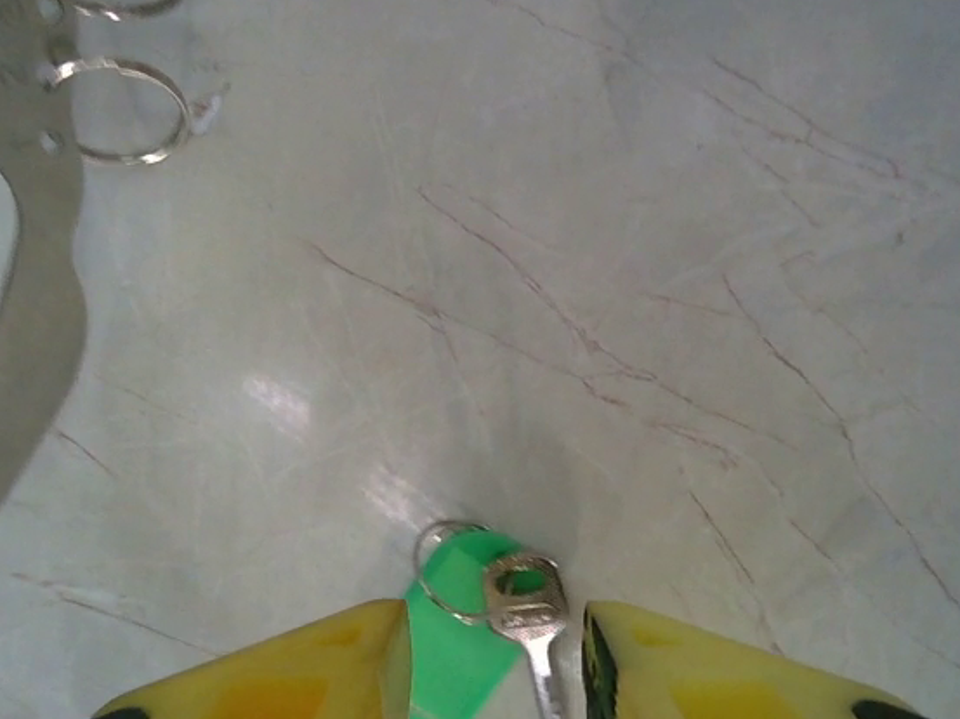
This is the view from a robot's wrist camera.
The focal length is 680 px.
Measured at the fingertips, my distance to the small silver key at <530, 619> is 1.8 centimeters.
